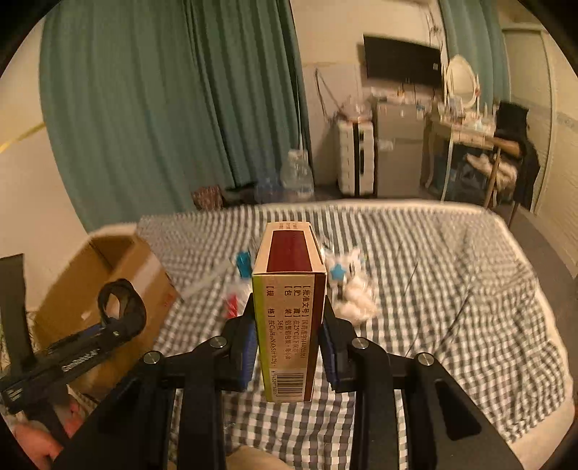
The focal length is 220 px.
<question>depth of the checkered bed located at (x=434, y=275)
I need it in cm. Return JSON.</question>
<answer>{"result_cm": 34.6}</answer>
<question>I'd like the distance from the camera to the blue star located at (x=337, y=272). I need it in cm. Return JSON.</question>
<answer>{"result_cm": 35.5}</answer>
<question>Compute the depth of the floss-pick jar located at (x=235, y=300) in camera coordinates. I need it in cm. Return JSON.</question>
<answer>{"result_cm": 31.1}</answer>
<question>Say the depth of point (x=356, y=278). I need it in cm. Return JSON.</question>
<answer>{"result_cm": 34.5}</answer>
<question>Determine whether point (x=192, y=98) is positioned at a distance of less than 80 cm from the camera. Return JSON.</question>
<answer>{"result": false}</answer>
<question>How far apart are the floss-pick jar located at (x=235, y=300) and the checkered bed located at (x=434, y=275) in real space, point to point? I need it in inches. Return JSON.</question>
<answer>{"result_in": 13.7}</answer>
